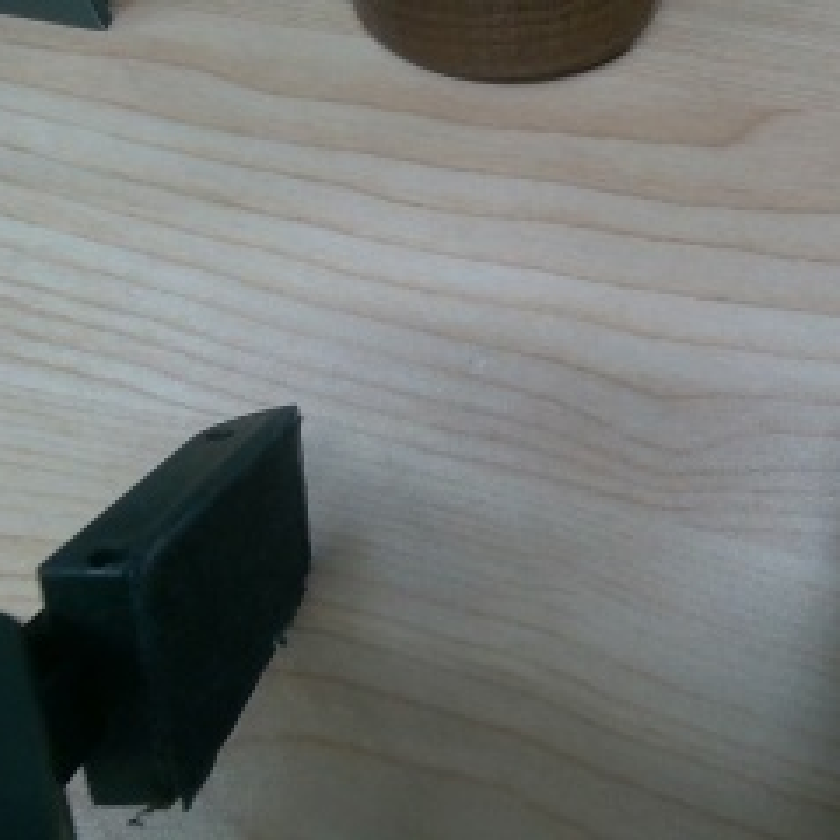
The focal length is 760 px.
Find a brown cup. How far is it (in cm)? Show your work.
Location: (477, 40)
Endpoints: (383, 40), (635, 40)
Span in the image = 635 - 383 = 252 px
Real span ≈ 4.8 cm
Distance = focal length * real span / span in the image = 760 * 4.8 / 252 = 14.5 cm
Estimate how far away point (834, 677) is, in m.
0.095
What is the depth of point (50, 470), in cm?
10.9
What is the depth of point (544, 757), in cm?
9.1
